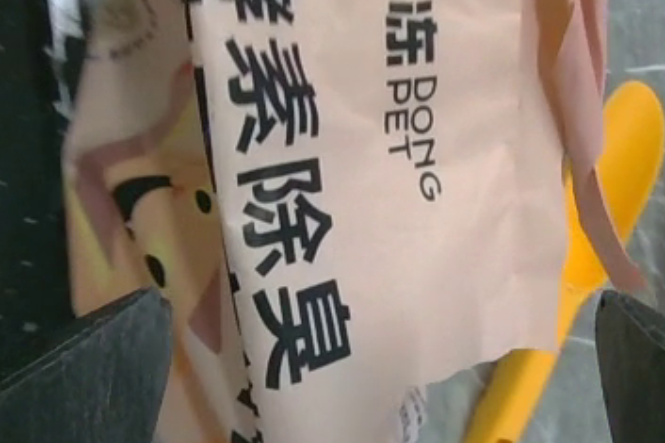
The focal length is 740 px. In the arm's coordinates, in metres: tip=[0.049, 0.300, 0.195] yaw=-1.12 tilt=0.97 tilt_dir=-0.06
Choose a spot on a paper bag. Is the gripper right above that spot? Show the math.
Paper bag: pixel (343, 74)
Where the gripper would land: (327, 288)
Offset right in the image ≈ 0.004 m
Offset up in the image ≈ 0.048 m
Image right, in the arm's axes = (cos(yaw), sin(yaw)) = (cos(-1.12), sin(-1.12)) = (0.436, -0.900)
Image up, in the arm's axes = (-sin(yaw), cos(yaw)) = (0.900, 0.436)
Move = offset right * image right + offset up * image up = 0.004 * (0.436, -0.900) + 0.048 * (0.900, 0.436) = (0.045, 0.017) m
Target = tip + move = (0.049, 0.300) + (0.045, 0.017) = (0.094, 0.317) m
Length of the move = sqrt(0.045^2 + 0.017^2) = 0.048 m
Lined up (within 0.02 m)? 0.048 >= 0.02, so no
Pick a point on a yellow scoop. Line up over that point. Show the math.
Yellow scoop: pixel (632, 157)
Where the gripper would land: (327, 288)
Offset right in the image ≈ 0.266 m
Offset up in the image ≈ 0.030 m
Image right, in the arm's axes = (cos(yaw), sin(yaw)) = (cos(-1.12), sin(-1.12)) = (0.436, -0.900)
Image up, in the arm's axes = (-sin(yaw), cos(yaw)) = (0.900, 0.436)
Move = offset right * image right + offset up * image up = 0.266 * (0.436, -0.900) + 0.030 * (0.900, 0.436) = (0.143, -0.226) m
Target = tip + move = (0.049, 0.300) + (0.143, -0.226) = (0.192, 0.074) m
Length of the move = sqrt(0.143^2 + (-0.226)^2) = 0.267 m
Lined up to begin with (within 0.02 m)? 0.267 >= 0.02, so no
